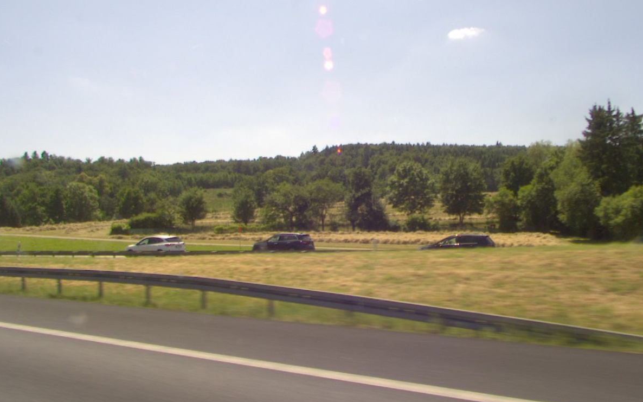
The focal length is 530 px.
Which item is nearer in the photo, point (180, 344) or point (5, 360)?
point (5, 360)

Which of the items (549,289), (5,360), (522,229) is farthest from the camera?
(522,229)

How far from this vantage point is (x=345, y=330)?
9117 millimetres

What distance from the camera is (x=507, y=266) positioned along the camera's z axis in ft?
46.5

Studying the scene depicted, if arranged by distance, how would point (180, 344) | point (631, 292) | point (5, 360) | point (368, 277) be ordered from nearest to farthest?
point (5, 360) < point (180, 344) < point (631, 292) < point (368, 277)

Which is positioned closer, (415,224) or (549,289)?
(549,289)

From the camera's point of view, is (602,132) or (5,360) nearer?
(5,360)

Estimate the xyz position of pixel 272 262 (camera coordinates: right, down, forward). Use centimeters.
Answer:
(-169, 209, 1870)

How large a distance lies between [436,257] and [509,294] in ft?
13.4

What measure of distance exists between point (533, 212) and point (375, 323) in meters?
74.7

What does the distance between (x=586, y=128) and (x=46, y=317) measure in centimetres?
7249

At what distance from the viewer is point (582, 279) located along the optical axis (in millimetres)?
12325

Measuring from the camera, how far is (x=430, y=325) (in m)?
9.24

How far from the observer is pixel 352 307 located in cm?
1022

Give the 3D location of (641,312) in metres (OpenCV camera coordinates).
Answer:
(6.54, 2.18, 10.47)

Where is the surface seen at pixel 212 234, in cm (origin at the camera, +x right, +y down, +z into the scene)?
(-1582, 481, 7842)

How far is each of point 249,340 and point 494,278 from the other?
759 cm

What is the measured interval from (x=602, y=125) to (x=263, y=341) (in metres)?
69.0

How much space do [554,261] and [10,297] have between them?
48.9ft

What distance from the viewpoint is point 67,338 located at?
8.48 m

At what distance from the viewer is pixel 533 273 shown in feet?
43.5

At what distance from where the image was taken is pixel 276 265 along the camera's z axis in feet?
59.8

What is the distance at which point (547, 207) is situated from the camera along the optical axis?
7781cm
